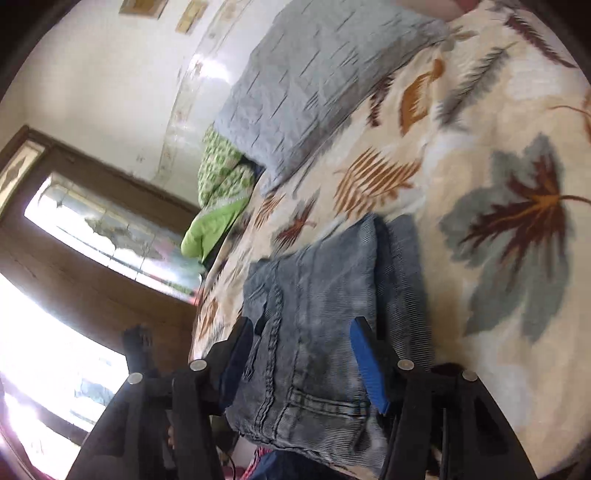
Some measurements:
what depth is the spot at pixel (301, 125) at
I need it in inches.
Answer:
Somewhere near 17.6in.
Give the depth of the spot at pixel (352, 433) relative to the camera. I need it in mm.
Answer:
Estimated at 112mm.
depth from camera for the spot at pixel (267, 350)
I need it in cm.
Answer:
Roughly 20.8cm from the viewpoint.
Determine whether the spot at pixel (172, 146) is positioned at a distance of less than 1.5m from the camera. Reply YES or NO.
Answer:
YES
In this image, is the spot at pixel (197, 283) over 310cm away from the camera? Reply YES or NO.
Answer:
NO
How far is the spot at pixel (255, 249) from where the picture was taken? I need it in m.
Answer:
It's roughly 0.533m from the lens.
